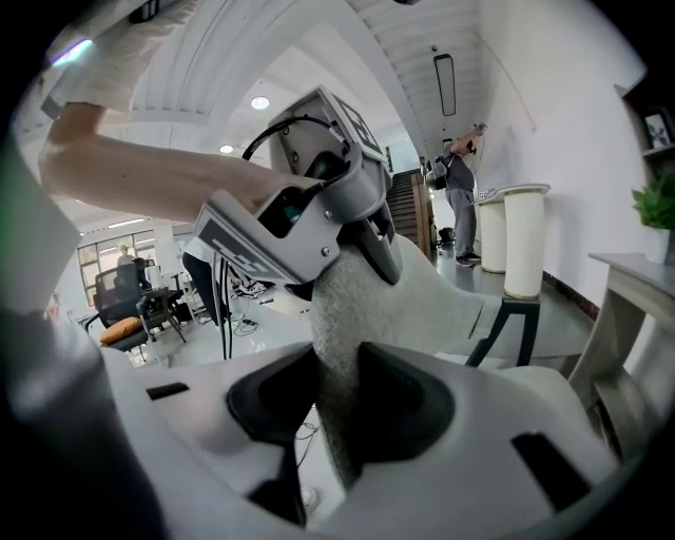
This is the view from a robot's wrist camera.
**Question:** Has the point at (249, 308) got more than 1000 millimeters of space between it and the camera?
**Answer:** Yes

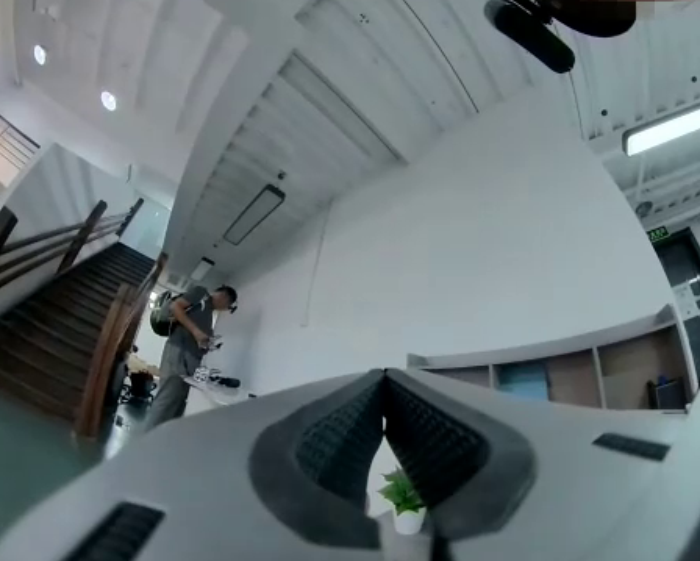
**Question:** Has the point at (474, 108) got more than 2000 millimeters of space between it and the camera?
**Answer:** No

